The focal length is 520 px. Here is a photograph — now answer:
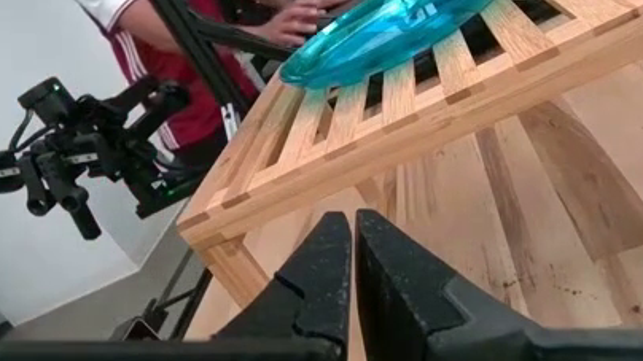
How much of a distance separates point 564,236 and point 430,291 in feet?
1.072

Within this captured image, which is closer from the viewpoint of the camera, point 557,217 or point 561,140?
point 557,217

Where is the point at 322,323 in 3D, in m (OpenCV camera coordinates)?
(0.000, 0.017, 0.062)

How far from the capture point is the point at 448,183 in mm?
496

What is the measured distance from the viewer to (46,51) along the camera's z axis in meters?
2.894

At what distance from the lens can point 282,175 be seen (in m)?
0.224

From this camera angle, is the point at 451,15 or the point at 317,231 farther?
the point at 451,15

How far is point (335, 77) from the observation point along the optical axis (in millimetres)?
266

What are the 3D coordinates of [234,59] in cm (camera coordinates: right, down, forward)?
(-14.3, -20.0, 83.4)

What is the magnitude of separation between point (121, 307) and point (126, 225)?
53.3 cm

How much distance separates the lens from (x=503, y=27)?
0.223m

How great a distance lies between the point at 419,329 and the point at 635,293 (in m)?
0.286

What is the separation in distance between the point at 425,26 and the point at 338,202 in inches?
13.98

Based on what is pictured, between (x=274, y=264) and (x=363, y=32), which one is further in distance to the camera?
(x=274, y=264)

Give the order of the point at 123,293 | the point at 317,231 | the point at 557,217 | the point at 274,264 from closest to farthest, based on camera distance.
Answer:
the point at 317,231, the point at 557,217, the point at 274,264, the point at 123,293

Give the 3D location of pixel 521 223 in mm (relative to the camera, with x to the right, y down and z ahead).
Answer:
(149, 31, 394)

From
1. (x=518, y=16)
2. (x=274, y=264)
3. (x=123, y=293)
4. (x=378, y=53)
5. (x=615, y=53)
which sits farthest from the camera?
(x=123, y=293)

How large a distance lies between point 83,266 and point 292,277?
147.67 inches

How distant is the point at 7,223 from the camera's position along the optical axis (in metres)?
3.303

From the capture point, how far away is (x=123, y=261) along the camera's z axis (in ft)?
11.063

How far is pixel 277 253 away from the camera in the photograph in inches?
21.85

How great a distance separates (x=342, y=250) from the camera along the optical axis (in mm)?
84

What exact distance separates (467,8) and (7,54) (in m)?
3.258
